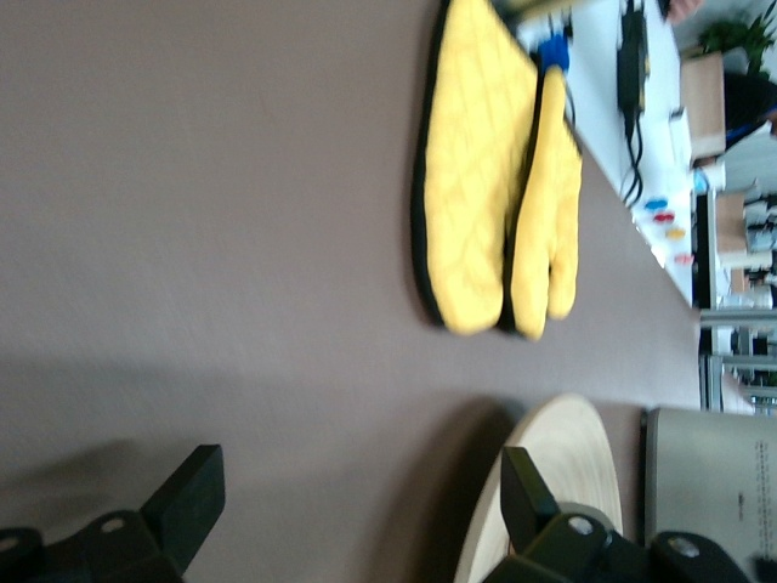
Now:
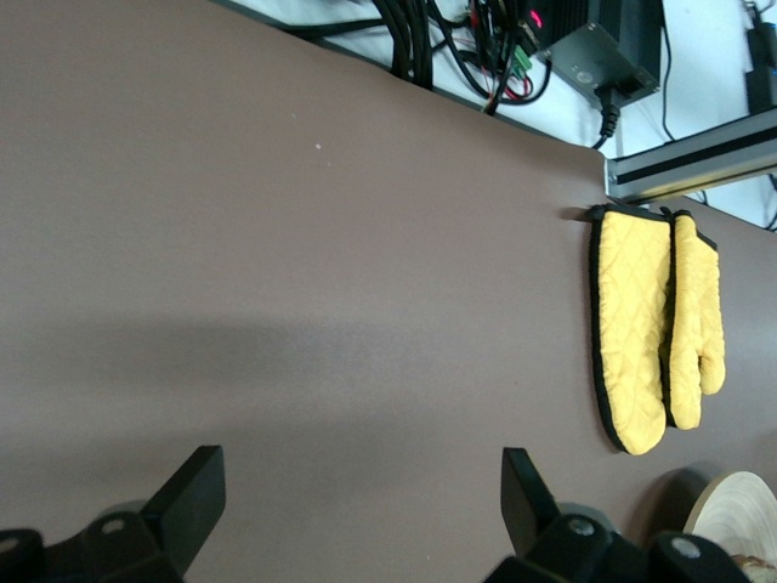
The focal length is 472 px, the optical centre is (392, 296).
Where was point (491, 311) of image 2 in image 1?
out of view
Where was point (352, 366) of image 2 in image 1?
out of view
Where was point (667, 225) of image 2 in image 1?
[534, 77]
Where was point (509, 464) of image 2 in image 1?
on the gripper
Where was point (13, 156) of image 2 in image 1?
out of view
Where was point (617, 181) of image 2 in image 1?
out of view
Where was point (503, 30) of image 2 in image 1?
out of view
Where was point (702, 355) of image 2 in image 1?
[554, 261]
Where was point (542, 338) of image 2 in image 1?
[336, 87]
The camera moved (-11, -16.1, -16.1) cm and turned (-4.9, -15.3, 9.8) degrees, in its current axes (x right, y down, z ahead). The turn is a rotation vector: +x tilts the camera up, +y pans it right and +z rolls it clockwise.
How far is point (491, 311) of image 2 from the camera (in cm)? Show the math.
Match in image 1: out of view, so can't triangulate
Depth ≈ 36.1 cm
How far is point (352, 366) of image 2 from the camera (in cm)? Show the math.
Match in image 1: out of view, so can't triangulate
Depth ≈ 28.8 cm
